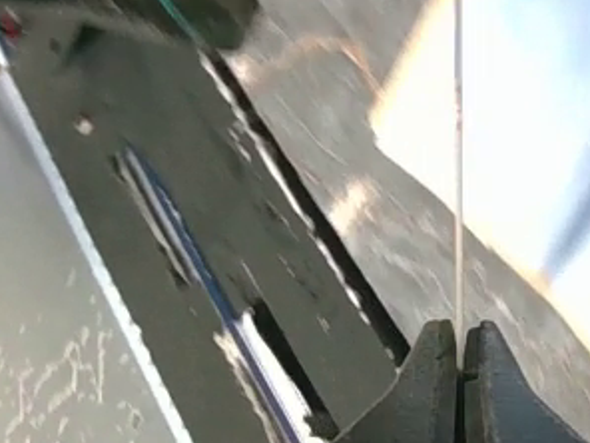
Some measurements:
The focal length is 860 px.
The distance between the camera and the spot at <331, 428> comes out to 30.3 centimeters.
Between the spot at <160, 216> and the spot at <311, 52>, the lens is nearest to the spot at <311, 52>.
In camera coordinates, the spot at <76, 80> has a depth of 42.0 centimeters.
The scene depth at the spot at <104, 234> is 40.7 centimeters.
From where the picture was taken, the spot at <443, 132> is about 25.3 centimeters away.
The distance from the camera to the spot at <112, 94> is 39.9 centimeters.
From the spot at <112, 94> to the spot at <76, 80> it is 3.0 centimeters.
